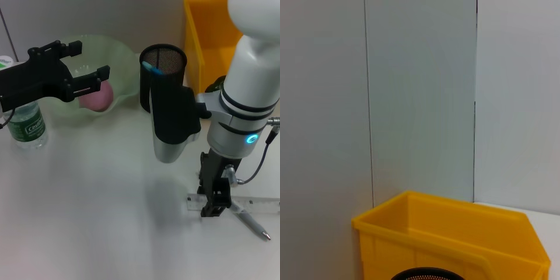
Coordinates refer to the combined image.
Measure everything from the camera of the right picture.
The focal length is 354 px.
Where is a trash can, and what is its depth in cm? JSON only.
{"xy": [453, 234], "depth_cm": 52.6}
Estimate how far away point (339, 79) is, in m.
0.417
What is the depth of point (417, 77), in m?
0.573
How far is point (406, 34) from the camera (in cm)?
53.2
